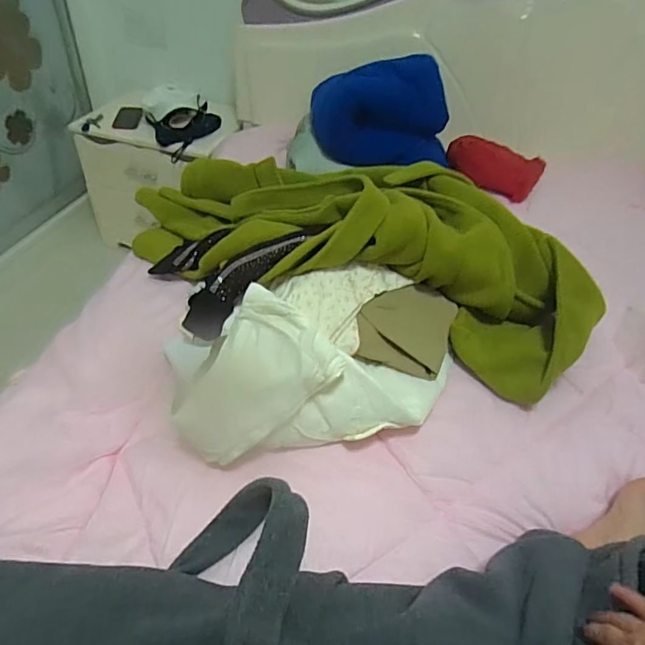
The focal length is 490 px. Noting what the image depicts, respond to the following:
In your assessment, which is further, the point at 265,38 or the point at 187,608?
the point at 265,38

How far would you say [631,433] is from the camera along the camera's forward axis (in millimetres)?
735

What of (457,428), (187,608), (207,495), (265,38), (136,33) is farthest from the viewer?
(136,33)

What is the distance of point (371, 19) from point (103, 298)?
1.209 m

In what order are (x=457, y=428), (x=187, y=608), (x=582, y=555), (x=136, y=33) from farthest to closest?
(x=136, y=33) → (x=457, y=428) → (x=582, y=555) → (x=187, y=608)

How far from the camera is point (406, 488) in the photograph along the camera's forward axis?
65.0 centimetres

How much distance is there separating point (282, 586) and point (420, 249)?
0.523m

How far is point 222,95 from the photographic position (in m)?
1.713

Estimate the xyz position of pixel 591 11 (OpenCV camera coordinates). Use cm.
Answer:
(77.8, -89.8, 140.5)

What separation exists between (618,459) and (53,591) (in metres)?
0.736

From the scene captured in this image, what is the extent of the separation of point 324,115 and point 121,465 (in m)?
0.940

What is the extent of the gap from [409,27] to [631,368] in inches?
48.21

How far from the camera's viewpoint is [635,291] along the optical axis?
0.870 metres

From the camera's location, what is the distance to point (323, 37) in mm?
1529

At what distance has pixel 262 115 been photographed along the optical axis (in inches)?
64.26

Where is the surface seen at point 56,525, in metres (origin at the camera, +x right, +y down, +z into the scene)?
(-0.335, 0.256, 0.614)

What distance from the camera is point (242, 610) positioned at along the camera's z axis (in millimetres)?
398

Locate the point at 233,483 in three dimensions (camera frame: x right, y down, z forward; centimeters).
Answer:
(-11.6, 20.9, 63.1)

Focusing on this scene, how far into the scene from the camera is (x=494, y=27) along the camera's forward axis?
4.829 ft

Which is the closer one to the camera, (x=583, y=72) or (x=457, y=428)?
(x=457, y=428)

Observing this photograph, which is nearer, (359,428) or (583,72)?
(359,428)

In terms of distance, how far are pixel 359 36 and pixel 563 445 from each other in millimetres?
1380

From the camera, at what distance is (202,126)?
5.037 feet
